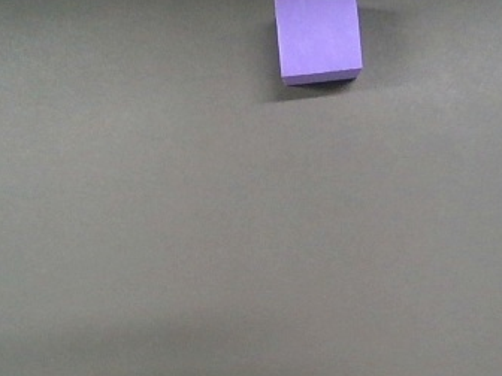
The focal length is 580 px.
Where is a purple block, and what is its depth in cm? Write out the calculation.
Pixel: (318, 32)
Edges: (279, 40), (359, 32)
Size in the image = √((359 - 279)² + (40 - 32)²) = 80 px
Actual size ≈ 6.0 cm
Distance from the camera = focal length · actual size / size in the image = 580 · 6.0 / 80 = 43.5 cm
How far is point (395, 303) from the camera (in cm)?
51.1
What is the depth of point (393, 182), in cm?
49.8
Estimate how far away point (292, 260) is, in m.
0.511
